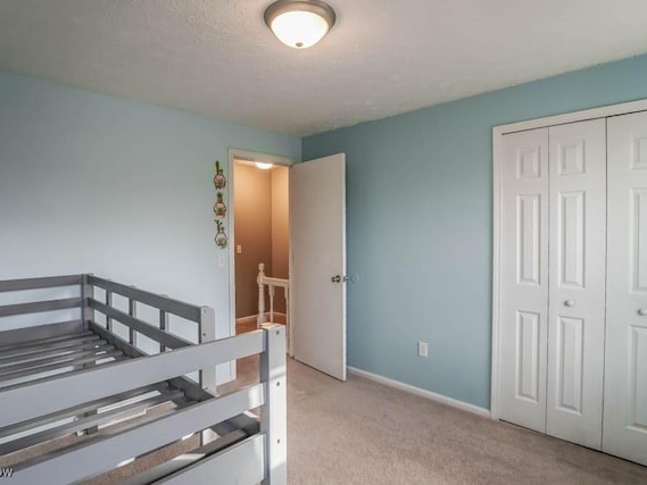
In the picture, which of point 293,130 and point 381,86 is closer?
point 381,86

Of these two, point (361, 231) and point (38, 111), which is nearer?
point (38, 111)

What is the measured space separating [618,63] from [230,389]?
3.46 m

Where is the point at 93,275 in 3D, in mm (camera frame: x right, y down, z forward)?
(-1493, 214, 2344)

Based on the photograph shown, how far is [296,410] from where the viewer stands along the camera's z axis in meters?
2.68

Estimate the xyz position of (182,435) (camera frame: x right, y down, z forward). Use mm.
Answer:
(-403, 552, 1036)

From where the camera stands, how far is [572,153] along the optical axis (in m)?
2.28

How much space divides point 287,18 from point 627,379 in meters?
2.62

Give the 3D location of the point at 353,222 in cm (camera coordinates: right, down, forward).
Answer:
(27, -19, 343)

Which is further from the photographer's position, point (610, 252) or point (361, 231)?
point (361, 231)

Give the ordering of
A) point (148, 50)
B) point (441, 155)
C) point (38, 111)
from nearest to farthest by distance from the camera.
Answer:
1. point (148, 50)
2. point (38, 111)
3. point (441, 155)

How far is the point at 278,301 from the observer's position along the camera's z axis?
5554 mm

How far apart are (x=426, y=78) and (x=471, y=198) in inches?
35.4

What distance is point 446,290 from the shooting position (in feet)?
9.28

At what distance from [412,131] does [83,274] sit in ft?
8.52

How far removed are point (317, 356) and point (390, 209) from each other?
153 cm

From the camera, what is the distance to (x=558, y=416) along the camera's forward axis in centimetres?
236

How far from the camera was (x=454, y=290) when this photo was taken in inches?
110

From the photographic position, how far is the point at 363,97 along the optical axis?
262 cm

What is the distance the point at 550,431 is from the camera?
2388 millimetres

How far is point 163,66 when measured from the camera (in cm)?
207

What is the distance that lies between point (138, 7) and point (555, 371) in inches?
119

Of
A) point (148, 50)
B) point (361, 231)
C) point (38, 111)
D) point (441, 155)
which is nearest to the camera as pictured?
point (148, 50)
